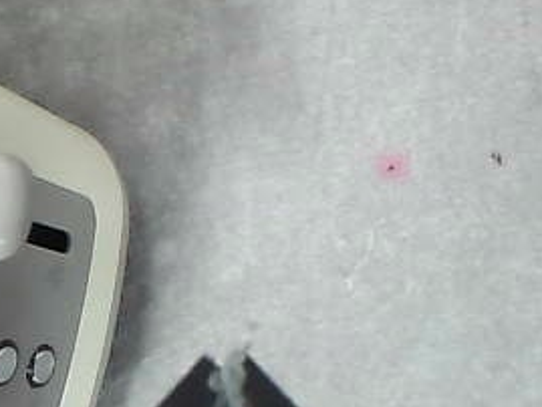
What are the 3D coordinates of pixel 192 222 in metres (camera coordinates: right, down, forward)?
(-0.031, 0.008, 0.356)

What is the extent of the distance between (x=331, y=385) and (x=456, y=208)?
77 millimetres

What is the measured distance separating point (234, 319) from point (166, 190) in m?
0.060

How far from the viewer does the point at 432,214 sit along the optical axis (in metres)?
0.327

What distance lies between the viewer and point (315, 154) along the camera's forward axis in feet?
1.134

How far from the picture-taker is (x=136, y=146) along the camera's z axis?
0.371 meters

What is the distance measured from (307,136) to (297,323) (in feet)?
0.235

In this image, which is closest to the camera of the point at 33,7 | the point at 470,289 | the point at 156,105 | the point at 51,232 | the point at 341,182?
the point at 51,232

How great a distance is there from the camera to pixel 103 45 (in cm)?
38.5

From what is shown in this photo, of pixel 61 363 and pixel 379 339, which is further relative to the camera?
pixel 379 339

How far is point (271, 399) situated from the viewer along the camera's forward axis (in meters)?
0.115

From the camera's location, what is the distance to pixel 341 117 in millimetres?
345

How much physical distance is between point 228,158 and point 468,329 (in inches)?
4.42

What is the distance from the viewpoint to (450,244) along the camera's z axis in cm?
32.3

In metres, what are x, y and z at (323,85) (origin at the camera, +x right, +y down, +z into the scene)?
(0.020, -0.046, 0.350)

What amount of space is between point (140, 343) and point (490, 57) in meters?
0.171

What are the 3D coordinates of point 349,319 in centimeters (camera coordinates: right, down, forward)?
(2.8, 4.2, 32.9)

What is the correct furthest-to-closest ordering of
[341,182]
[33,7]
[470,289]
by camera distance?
[33,7]
[341,182]
[470,289]

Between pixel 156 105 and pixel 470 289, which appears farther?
pixel 156 105

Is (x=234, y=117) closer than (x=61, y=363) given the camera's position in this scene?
No

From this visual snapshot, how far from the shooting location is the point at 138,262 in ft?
1.181

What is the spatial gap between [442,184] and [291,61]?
7.8 centimetres

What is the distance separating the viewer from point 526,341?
30.9 centimetres
